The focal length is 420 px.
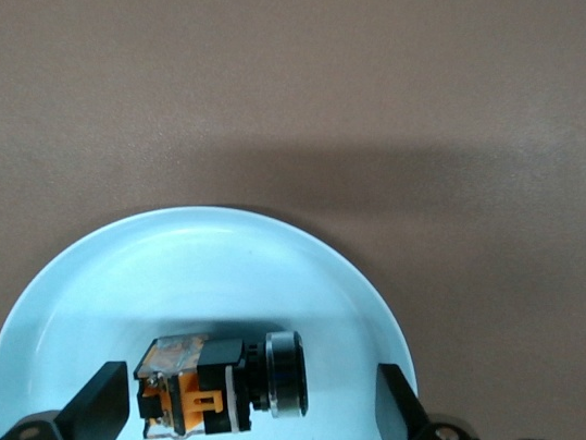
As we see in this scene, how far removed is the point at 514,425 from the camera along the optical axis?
0.207m

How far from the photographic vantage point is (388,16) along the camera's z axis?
180 millimetres

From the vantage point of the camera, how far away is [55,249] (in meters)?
0.185

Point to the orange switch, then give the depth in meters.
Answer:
[215, 387], 0.160 meters

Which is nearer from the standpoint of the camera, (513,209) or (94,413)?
(94,413)

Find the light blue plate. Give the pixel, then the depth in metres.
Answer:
[199, 266], 0.183 metres

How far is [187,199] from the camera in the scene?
0.185 m

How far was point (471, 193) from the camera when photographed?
0.192m

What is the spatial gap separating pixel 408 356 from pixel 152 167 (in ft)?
0.451

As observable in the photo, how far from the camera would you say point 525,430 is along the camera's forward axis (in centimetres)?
20.8

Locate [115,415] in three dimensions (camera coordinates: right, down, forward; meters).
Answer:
(-0.060, 0.066, 0.138)

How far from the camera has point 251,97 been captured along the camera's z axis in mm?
181

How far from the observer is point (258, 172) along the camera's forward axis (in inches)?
7.30

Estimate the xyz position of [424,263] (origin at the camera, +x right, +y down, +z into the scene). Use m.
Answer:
(0.060, 0.020, 0.194)

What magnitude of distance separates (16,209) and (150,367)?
0.305 ft

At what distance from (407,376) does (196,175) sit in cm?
12.6

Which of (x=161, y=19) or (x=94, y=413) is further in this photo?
(x=161, y=19)
